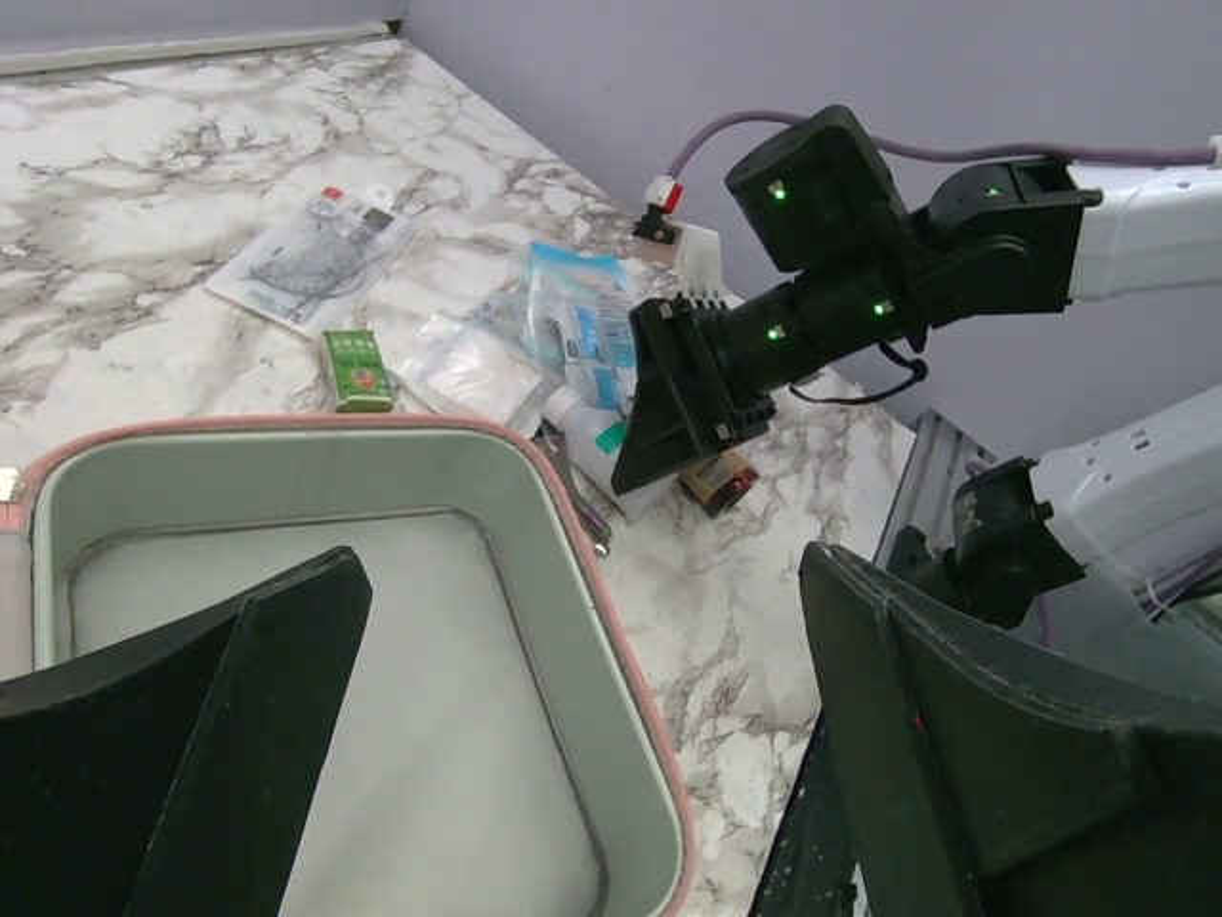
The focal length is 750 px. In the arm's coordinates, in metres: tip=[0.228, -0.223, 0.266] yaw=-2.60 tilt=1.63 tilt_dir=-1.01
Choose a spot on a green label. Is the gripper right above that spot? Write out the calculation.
Green label: at (608, 440)
Going straight down, the gripper lands at: (356, 882)
Offset right in the image: about 0.105 m
Offset up in the image: about 0.283 m
Image right, in the arm's axes = (cos(yaw), sin(yaw)) = (cos(-2.60), sin(-2.60)) = (-0.857, -0.516)
Image up, in the arm's axes = (-sin(yaw), cos(yaw)) = (0.516, -0.857)
Move = offset right * image right + offset up * image up = 0.105 * (-0.857, -0.516) + 0.283 * (0.516, -0.857) = (0.056, -0.297) m
New position = tip + move = (0.228, -0.223) + (0.056, -0.297) = (0.284, -0.520) m
Distance to move = sqrt(0.056^2 + (-0.297)^2) = 0.302 m
Lined up (within 0.02 m)? 0.302 >= 0.02, so no
